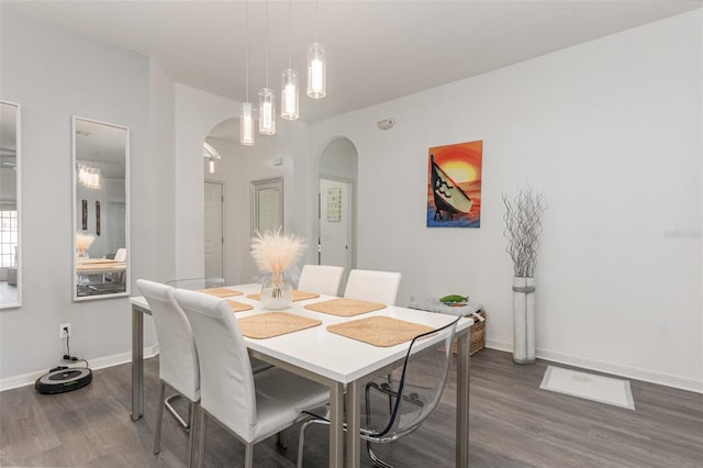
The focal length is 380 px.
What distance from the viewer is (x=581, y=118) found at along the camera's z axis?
308cm

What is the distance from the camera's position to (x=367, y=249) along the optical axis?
460 cm

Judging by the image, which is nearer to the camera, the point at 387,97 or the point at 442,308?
the point at 442,308

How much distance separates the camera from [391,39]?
2.96m

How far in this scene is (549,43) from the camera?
3.04 m

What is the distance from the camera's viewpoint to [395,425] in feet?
4.47

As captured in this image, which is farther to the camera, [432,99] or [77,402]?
[432,99]

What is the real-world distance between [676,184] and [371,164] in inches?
111

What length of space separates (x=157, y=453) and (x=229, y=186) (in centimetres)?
493

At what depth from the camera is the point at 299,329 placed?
1.63 m

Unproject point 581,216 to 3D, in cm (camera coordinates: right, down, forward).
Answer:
(188, -14, 308)

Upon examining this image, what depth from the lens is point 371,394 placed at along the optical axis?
165cm

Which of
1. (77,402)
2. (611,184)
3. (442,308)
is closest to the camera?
(77,402)

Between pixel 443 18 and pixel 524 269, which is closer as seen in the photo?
pixel 443 18

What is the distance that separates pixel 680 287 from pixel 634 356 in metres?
0.62

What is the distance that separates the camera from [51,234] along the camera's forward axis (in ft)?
9.20

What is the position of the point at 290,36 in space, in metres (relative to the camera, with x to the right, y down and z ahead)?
(-0.47, -1.54, 2.93)

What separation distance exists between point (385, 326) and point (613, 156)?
8.19ft

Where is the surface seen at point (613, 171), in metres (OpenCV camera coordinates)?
(2.05, -0.48, 2.94)

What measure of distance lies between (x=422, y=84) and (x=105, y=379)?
3.83 metres

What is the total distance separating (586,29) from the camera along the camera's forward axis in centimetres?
283

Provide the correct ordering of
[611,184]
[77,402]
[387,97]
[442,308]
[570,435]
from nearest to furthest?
[570,435], [77,402], [611,184], [442,308], [387,97]

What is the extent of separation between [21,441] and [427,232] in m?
3.47
